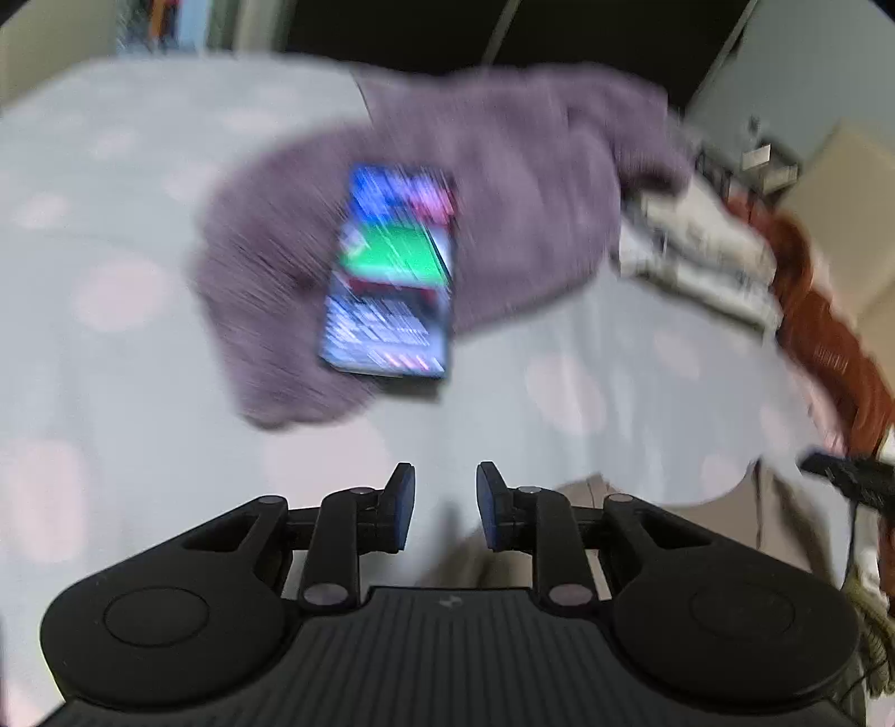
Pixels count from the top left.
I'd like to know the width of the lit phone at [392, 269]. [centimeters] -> 7.5
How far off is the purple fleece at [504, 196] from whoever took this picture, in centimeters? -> 30.6
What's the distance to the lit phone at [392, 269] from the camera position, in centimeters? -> 25.5
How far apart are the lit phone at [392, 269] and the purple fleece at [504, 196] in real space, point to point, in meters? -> 0.119
